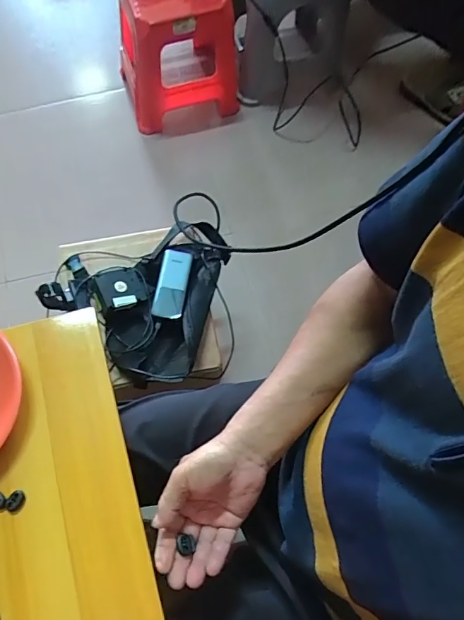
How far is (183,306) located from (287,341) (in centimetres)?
43.3

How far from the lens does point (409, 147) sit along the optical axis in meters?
1.663

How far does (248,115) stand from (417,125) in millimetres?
563

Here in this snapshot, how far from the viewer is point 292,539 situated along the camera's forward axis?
0.418m

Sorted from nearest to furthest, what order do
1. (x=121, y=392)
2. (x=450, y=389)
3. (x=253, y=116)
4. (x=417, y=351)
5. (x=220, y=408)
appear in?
(x=450, y=389) → (x=417, y=351) → (x=220, y=408) → (x=121, y=392) → (x=253, y=116)

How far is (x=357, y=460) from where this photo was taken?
32.8cm

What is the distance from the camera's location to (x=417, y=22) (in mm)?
1399

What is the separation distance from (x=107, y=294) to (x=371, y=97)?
113.9 centimetres

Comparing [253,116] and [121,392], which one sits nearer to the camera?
[121,392]

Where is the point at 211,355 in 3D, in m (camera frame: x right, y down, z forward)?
(-0.042, 0.089, 0.787)

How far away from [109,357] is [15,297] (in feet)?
1.699

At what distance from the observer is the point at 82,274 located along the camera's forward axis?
85.6 cm

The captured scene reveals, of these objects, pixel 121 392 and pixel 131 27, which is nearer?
pixel 121 392

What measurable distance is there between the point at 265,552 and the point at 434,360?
287mm

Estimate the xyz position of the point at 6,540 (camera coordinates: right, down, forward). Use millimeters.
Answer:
(-222, 227, 375)

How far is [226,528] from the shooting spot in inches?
16.20

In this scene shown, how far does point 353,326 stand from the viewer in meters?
0.441

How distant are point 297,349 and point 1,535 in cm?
34.9

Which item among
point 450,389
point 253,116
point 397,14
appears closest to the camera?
point 450,389

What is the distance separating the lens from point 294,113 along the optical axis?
1.438 m

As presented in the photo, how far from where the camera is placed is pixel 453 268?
27.8 centimetres

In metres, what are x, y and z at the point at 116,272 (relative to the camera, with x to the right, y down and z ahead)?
(-0.214, -0.062, 0.790)

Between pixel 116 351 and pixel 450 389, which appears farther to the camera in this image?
pixel 116 351
